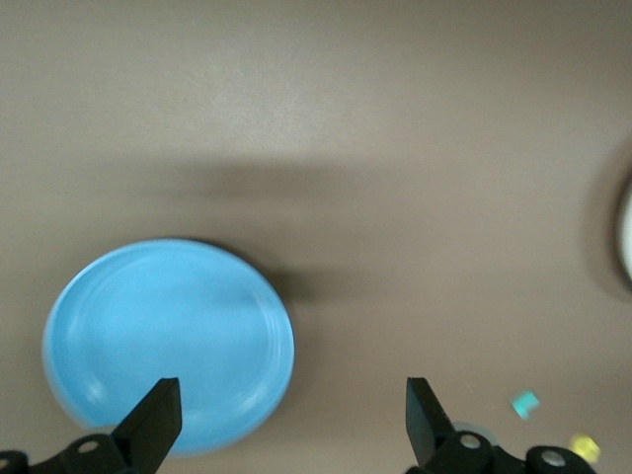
Depth reading at the spot at (x=356, y=296)?

35.7 cm

what depth is the spot at (x=224, y=167) at

31.4 cm

Would you say the spot at (x=300, y=194) or the spot at (x=494, y=404) is farther from the camera?

the spot at (x=494, y=404)

What distance separates the spot at (x=365, y=83) from the camera?

31.4 cm

What's the distance to the spot at (x=85, y=168) from the camera position?

29.8 cm

